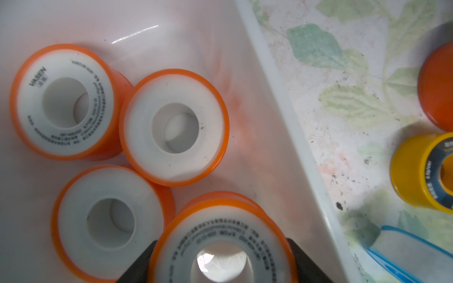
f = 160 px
in-hand camera vertical offset from the gripper's centerline to the orange spool seen at column 63, row 71: 85 millimeters up
lateral correction for the orange spool seen at column 63, row 71: Left
remaining fingertip advance to the orange spool seen at column 63, row 71: 48 millimeters
